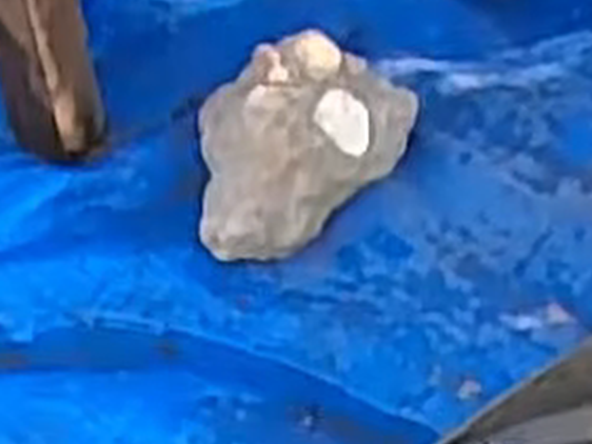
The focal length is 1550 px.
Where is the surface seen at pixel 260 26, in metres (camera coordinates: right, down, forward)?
(-0.022, -0.120, 0.949)

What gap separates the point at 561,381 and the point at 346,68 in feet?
1.113

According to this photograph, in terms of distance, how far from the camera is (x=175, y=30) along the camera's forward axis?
0.942m

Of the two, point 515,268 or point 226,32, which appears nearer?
point 515,268

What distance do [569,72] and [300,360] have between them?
0.281 meters

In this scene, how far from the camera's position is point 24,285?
2.733 feet

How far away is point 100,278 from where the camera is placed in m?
0.831

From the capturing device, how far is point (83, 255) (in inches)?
33.09

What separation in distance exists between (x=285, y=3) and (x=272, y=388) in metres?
0.266

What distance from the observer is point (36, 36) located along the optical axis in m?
0.800

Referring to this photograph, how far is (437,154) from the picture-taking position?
893 mm

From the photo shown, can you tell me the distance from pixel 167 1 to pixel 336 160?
0.179m

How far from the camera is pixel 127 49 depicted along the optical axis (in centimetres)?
94.0

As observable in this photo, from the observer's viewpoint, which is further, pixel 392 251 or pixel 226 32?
pixel 226 32

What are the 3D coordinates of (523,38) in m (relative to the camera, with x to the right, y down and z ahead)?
(0.141, -0.114, 0.971)

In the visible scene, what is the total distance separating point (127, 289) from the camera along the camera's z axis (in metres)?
0.827

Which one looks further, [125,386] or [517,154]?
[517,154]

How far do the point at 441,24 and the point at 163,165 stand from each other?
20.7cm

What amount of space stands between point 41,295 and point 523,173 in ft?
0.929

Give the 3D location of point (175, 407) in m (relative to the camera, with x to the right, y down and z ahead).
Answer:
(-0.062, 0.095, 0.791)

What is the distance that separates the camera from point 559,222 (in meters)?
0.867
